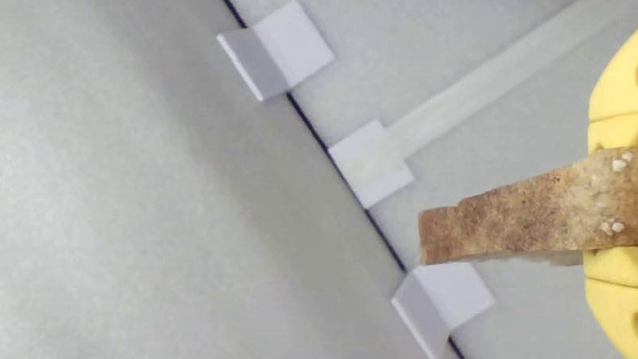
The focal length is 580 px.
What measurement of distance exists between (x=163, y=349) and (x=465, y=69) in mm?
405

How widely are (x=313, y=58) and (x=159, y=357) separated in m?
0.329

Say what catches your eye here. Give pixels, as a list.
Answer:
- bread (559,213)

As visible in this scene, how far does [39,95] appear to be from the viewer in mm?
409

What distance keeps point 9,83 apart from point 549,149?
0.507 m

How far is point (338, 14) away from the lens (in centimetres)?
58.9

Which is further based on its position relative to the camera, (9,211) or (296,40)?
(296,40)

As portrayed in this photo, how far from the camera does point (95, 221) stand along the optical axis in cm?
39.4

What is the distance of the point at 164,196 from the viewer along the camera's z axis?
16.80 inches

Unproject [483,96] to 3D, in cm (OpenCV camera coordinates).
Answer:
(16.5, -8.4, 61.4)

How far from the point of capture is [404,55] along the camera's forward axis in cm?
60.1

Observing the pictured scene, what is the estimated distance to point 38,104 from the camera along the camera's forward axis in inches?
15.99

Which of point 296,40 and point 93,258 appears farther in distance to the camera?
point 296,40

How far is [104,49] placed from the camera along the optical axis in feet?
1.469

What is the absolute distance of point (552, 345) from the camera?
62.3cm

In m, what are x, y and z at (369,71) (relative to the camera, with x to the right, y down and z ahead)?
(0.050, -0.108, 0.596)

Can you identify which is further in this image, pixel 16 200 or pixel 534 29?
pixel 534 29
